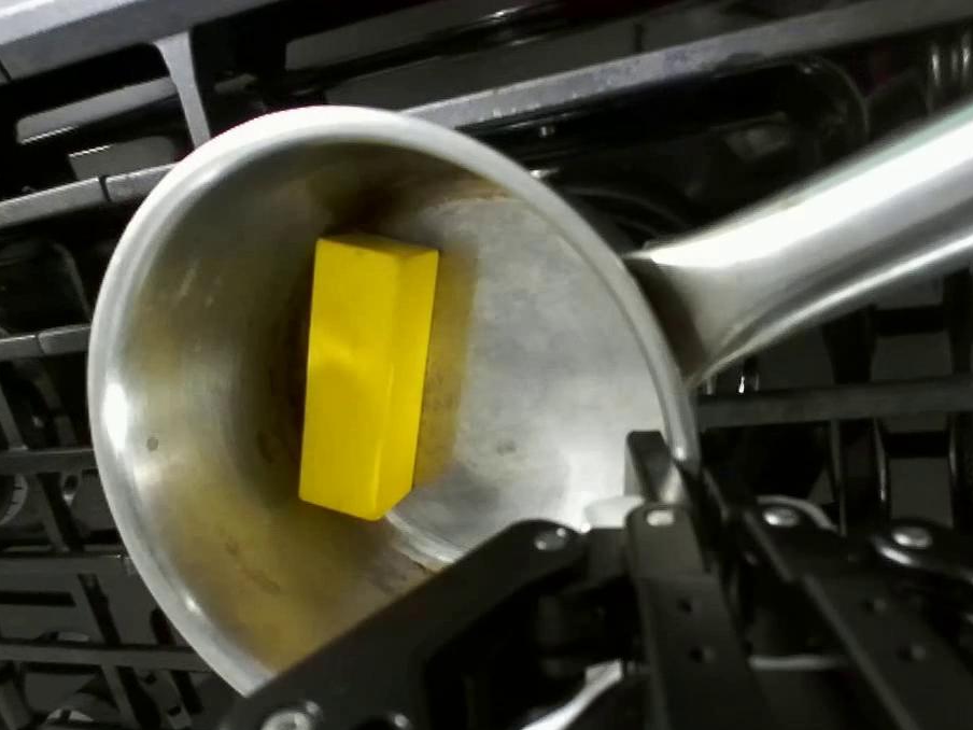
check: width of the yellow block < 2.6 in? Reply YES or NO.
Answer:
YES
What's the physical length of the yellow block? Answer in inches. Digits only.
Answer:
3.3
what's the real distance the yellow block located at column 368, row 378 to the pot located at column 185, row 409
Answer in inches. Digits only.
Answer:
2.1
